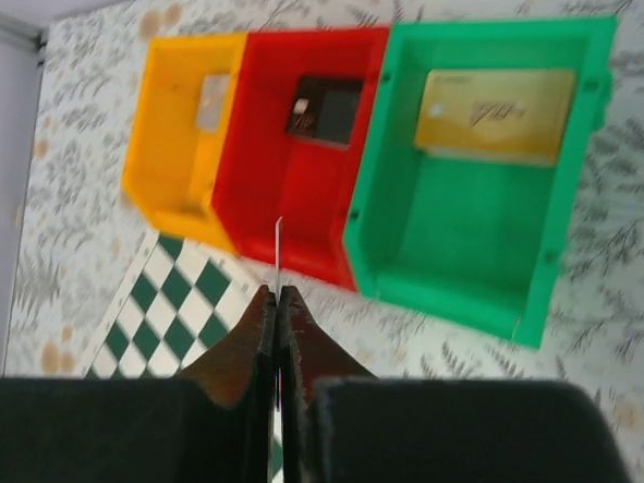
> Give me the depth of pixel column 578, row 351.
around 31.0 cm
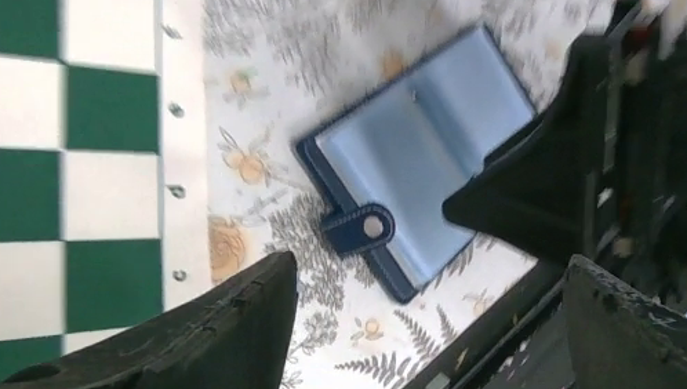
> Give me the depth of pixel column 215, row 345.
around 9.9 cm
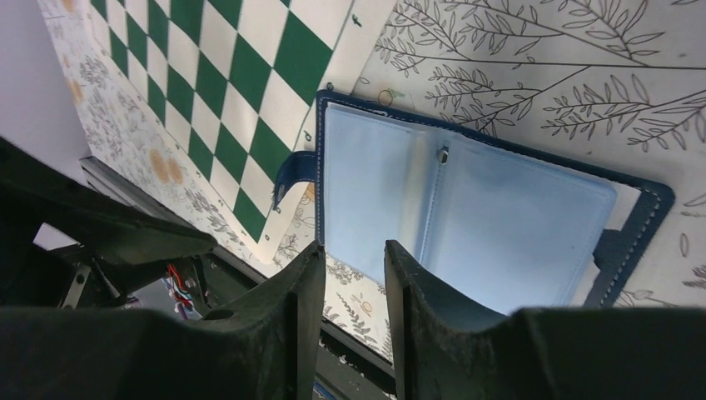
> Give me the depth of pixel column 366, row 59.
around 17.2 cm
